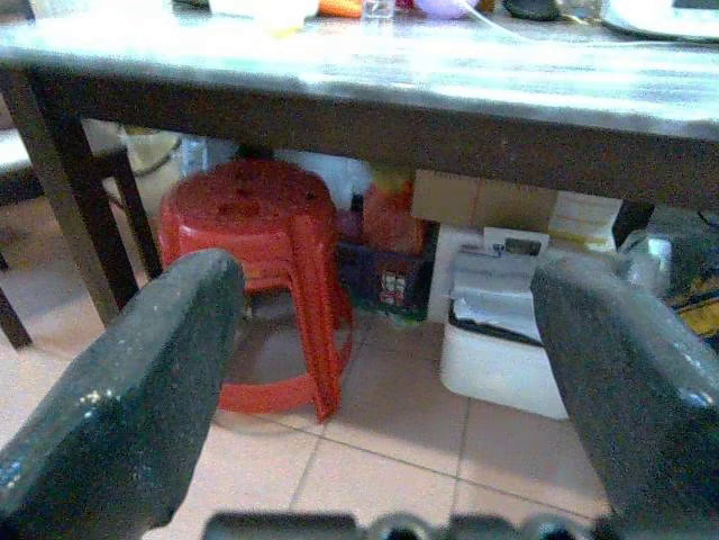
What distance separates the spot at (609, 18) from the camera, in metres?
About 0.756 m.
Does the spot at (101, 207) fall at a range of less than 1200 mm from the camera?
Yes.
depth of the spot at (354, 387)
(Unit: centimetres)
About 100.4 cm.
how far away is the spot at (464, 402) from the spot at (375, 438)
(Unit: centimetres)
About 21.2 cm.
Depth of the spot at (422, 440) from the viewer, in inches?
About 35.6 in.
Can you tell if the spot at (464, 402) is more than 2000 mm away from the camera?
No.
